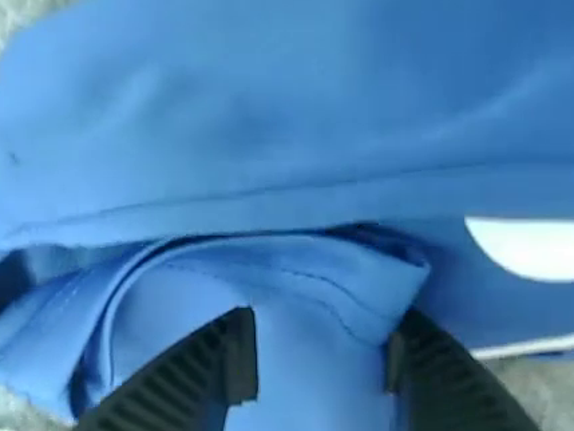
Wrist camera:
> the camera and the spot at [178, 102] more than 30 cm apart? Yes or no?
No.
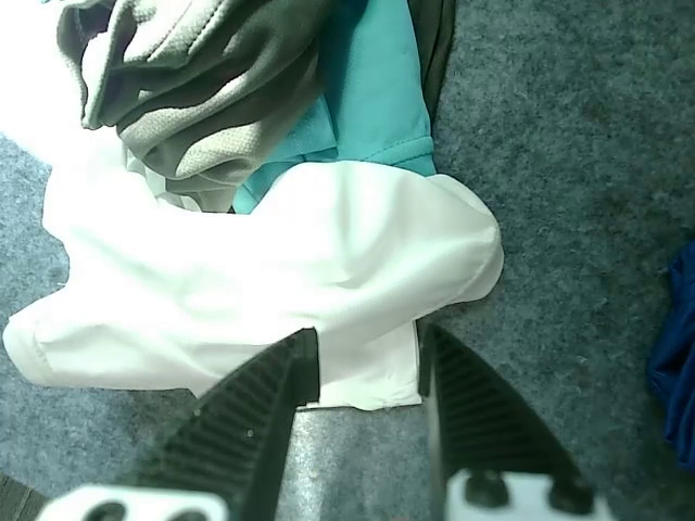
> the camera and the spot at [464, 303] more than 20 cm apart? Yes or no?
Yes.
